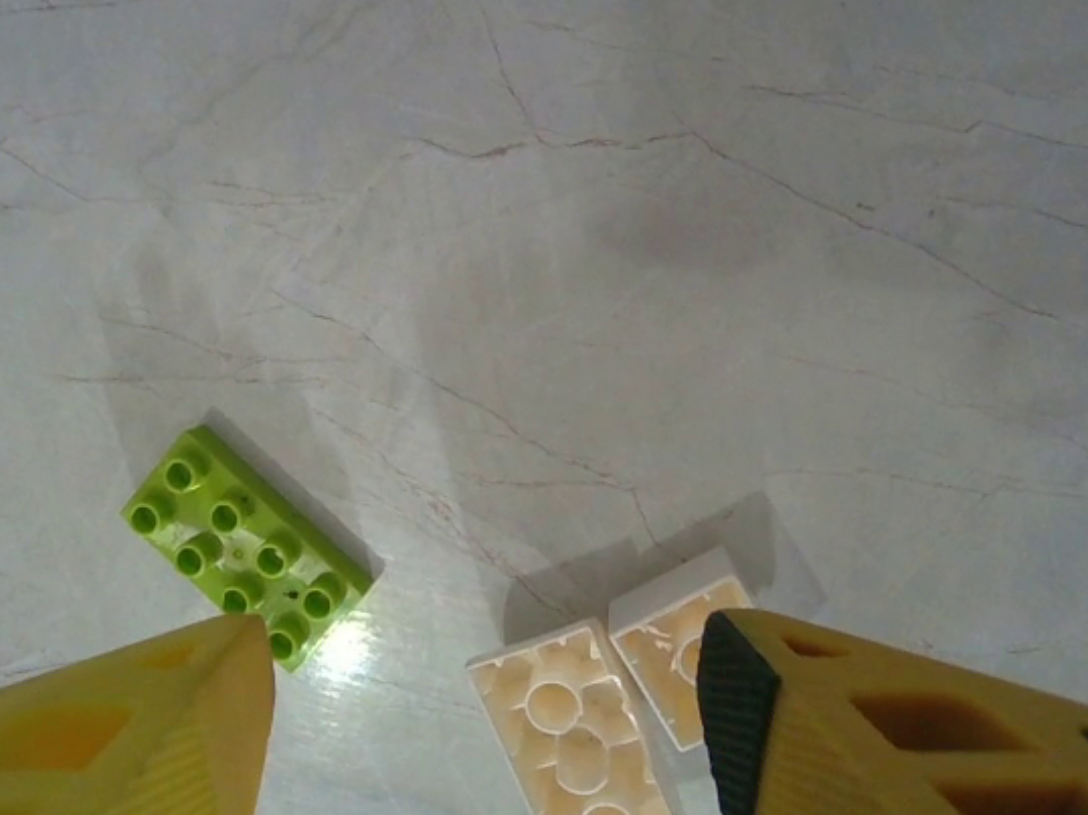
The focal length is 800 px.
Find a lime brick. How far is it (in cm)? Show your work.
Pixel: (247, 547)
Endpoints: (157, 467), (333, 625)
Span in pixels = √((333 - 157)² + (625 - 467)²) = 237 px
True span ≈ 6.0 cm
Depth = focal length × true span / span in pixels = 800 × 6.0 / 237 = 20.3 cm
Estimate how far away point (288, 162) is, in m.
0.202
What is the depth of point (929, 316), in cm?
18.0
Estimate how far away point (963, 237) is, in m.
0.177
